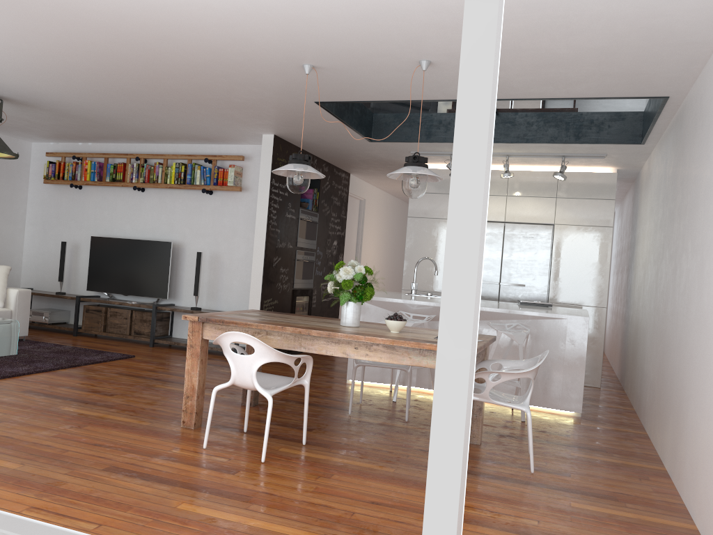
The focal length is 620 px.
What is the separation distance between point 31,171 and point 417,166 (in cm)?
672

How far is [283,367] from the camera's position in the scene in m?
6.66

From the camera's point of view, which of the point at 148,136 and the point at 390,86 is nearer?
the point at 390,86

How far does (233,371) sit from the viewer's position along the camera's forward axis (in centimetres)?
358

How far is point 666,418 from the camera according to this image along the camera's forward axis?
161 inches

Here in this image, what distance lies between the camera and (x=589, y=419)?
207 inches

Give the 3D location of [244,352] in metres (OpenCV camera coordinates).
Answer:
(-0.72, 0.55, 3.96)

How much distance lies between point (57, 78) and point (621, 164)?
18.7 feet

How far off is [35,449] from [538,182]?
5.85 meters

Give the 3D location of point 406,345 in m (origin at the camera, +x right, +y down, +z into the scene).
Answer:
(0.29, 0.44, 3.51)

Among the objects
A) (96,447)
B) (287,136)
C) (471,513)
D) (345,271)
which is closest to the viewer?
(471,513)

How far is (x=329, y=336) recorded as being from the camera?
12.0ft

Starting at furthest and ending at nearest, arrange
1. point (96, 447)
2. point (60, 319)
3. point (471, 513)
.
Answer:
point (60, 319), point (96, 447), point (471, 513)

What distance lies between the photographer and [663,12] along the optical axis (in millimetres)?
3062

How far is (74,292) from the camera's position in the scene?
8215mm

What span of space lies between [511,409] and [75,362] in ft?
13.4

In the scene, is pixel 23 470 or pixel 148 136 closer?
pixel 23 470

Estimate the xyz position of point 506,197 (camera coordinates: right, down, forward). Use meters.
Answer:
(1.79, -0.84, 7.37)

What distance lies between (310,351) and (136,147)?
210 inches

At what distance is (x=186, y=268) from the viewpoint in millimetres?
7659

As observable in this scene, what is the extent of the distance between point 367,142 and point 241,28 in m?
3.13

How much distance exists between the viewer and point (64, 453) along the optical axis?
11.0 ft

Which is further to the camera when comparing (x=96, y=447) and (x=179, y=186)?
(x=179, y=186)
